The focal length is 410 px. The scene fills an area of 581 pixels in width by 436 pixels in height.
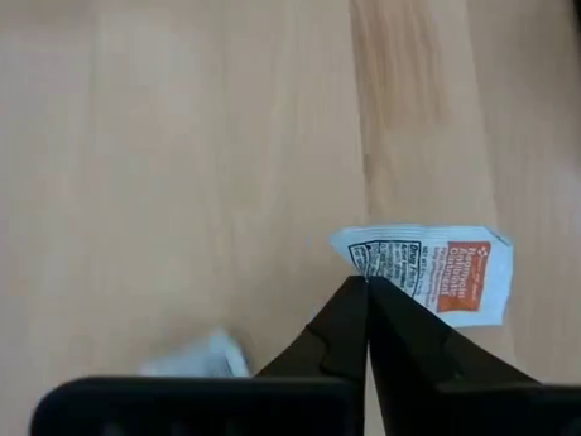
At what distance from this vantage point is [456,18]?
0.160 m

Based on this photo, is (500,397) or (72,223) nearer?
(500,397)

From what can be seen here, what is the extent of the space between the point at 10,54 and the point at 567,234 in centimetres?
20.7

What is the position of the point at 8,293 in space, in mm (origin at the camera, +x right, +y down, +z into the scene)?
(-88, 24, 132)

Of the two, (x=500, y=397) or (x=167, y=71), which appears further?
(x=167, y=71)

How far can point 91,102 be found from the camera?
0.476 feet

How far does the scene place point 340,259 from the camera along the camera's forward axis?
0.137 m

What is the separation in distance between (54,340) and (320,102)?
0.383 ft

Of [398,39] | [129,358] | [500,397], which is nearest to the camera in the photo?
[500,397]

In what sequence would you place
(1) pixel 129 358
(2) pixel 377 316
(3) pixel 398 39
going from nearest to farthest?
(2) pixel 377 316 → (1) pixel 129 358 → (3) pixel 398 39

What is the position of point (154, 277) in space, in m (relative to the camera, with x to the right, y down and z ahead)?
(-0.043, 0.019, 0.132)

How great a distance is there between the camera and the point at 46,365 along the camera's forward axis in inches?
4.99

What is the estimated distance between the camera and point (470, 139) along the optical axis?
149 millimetres

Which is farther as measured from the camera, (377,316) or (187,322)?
(187,322)

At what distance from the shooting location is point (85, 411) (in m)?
0.035

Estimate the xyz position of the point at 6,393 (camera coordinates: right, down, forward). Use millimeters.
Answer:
(-84, 52, 125)

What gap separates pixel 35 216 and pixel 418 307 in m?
0.123

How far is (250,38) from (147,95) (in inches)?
1.68

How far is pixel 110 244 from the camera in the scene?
0.135 meters

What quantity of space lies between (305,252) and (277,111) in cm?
5.2

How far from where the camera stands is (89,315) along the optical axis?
0.424 feet

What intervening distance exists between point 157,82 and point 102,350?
0.298 ft

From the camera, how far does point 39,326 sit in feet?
0.423
